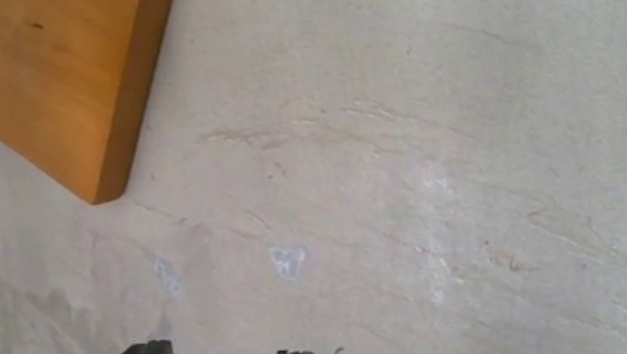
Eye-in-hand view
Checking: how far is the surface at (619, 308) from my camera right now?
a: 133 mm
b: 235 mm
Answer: b
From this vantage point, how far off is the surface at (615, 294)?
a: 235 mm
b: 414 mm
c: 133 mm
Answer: a
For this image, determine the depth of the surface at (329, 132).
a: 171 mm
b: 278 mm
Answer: b
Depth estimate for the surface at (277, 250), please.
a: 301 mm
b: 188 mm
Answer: a
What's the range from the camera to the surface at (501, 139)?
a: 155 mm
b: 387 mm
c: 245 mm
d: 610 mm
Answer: c
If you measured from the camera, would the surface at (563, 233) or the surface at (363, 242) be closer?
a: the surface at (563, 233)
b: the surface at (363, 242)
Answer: a
